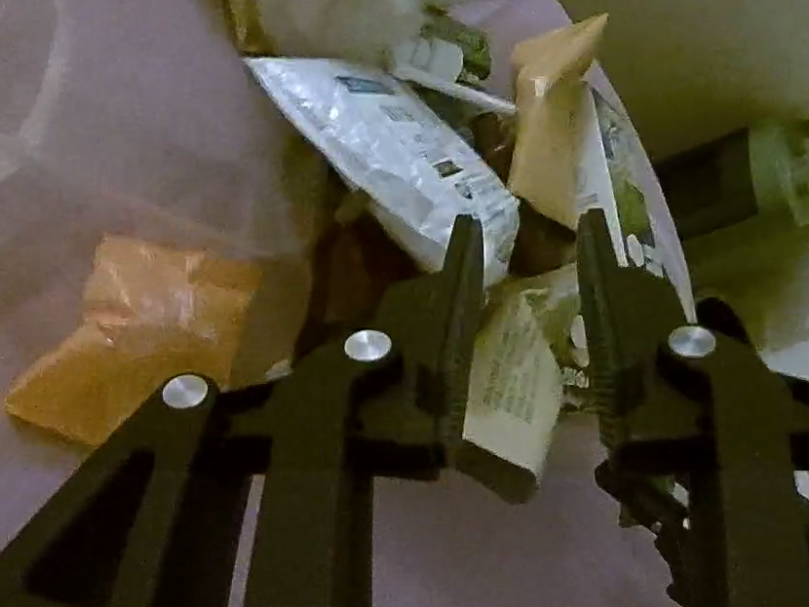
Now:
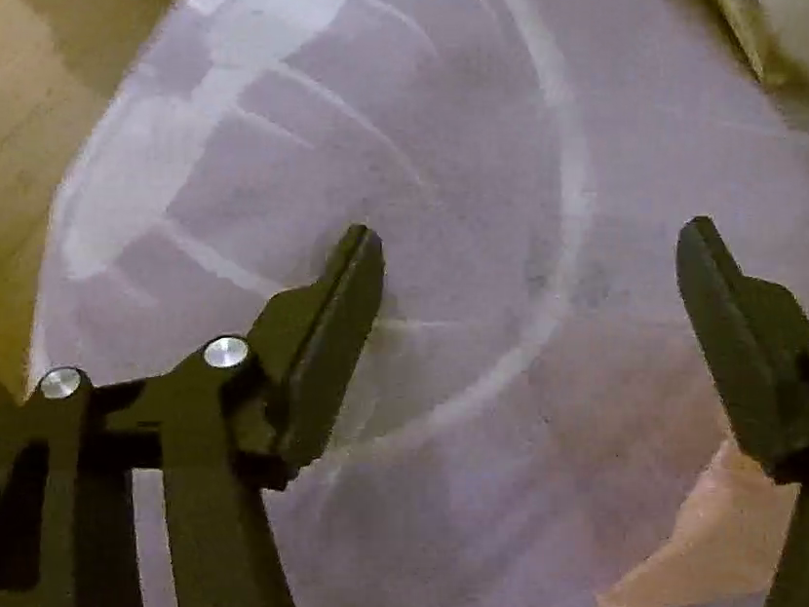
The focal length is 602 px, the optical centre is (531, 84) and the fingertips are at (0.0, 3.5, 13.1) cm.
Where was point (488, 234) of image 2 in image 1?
out of view
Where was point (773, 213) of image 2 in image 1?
[209, 139]
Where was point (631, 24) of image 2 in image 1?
out of view
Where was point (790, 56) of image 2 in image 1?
[265, 31]
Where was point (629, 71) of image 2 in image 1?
[128, 2]
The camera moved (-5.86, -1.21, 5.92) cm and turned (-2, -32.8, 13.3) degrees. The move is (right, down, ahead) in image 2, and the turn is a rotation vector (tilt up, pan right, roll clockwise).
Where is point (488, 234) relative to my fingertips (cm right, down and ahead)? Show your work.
Same point in image 1: out of view, so can't triangulate
Depth by eye ≈ 13.7 cm
Right of the camera = (x − centre x) × depth ÷ focal length = (488 − 531) × 13.7 ÷ 602 = -1.0 cm
Down from the camera = (y − centre y) × depth ÷ focal length = (234 − 84) × 13.7 ÷ 602 = 3.4 cm
From the fingertips = (right, down, depth) − fingertips = (-1.0, 3.4, 13.7) − (0.0, 3.5, 13.1) = (-1.0, -0.1, 0.6) cm
Between the fingers? maybe
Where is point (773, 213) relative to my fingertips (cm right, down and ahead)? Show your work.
Same point in image 1: (209, 139)
Lens distortion: too large to triangulate
Depth by eye ≈ 16.7 cm
Right of the camera ≈ 7.3 cm
Down from the camera ≈ 3.9 cm
From the fingertips = (right, down, depth) − fingertips = (7.3, 3.9, 16.7) − (0.0, 3.5, 13.1) = (7.3, 0.4, 3.6) cm
Between the fingers? no
